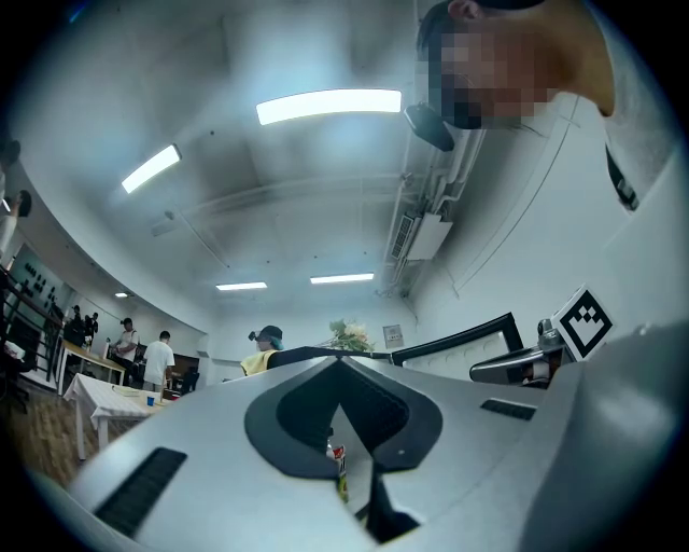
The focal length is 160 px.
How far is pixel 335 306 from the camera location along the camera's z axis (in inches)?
169.04

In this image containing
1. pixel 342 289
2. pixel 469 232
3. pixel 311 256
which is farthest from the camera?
pixel 342 289

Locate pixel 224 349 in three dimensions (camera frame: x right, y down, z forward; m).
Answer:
(-3.288, 2.041, 3.657)

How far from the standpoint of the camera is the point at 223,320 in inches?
159.05

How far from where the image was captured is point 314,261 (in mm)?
3624

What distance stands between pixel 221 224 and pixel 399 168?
10.501 feet

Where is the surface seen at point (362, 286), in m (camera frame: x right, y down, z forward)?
(0.502, 0.282, 4.379)

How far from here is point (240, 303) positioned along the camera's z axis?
431.0 centimetres

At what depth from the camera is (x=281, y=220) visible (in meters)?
2.668

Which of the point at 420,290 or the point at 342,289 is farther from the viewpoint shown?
the point at 342,289

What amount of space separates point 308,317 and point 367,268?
1.983 m

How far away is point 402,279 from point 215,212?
13.920ft

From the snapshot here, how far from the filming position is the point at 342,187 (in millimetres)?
2255

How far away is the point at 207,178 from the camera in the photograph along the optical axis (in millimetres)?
1852

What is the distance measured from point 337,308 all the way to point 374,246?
6.318ft

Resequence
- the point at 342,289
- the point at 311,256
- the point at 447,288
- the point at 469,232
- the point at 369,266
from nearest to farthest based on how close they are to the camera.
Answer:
1. the point at 469,232
2. the point at 447,288
3. the point at 311,256
4. the point at 369,266
5. the point at 342,289

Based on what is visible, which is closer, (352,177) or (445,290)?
(352,177)

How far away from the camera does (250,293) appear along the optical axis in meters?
4.231

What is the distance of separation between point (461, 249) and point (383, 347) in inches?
111.43

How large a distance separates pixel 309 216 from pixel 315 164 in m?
0.878

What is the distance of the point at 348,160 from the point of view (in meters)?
1.983

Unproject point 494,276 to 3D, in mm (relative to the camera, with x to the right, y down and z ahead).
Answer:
(2023, 8, 1715)

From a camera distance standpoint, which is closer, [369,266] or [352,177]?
[352,177]
